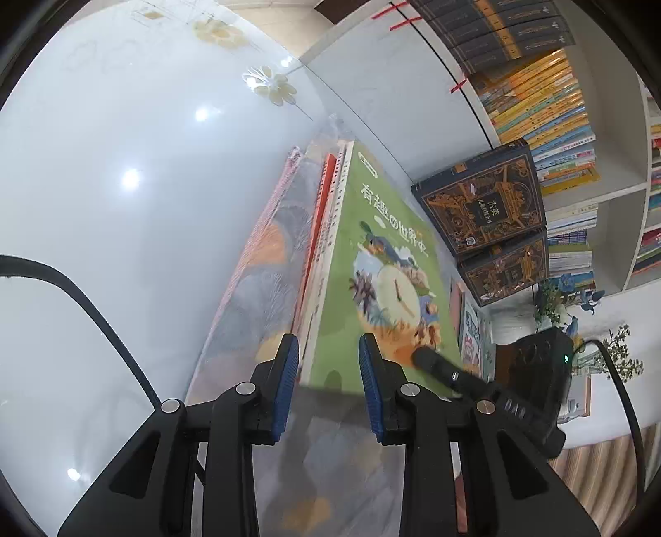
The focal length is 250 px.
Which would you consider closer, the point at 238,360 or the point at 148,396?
the point at 148,396

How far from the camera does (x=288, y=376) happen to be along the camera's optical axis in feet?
0.300

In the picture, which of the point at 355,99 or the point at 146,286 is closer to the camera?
the point at 146,286

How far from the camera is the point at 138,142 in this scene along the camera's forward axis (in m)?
0.121

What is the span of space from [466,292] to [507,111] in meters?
0.401

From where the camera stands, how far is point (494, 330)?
664mm

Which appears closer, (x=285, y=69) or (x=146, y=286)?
(x=146, y=286)

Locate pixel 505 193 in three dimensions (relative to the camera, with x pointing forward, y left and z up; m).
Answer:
(0.349, -0.312, 0.144)

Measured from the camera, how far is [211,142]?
16.4 cm

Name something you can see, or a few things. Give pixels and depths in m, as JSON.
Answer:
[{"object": "table", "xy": [124, 207], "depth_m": 0.112}]

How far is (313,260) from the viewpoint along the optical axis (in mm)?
181

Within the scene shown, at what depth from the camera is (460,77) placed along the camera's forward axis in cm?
24.1

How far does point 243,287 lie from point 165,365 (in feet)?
0.230

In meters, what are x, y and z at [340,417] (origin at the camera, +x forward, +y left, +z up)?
(0.187, -0.011, -0.118)

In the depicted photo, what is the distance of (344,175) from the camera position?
0.705 ft

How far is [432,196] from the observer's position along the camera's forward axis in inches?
15.91

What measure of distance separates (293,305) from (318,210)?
88mm

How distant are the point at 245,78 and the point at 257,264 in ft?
0.695
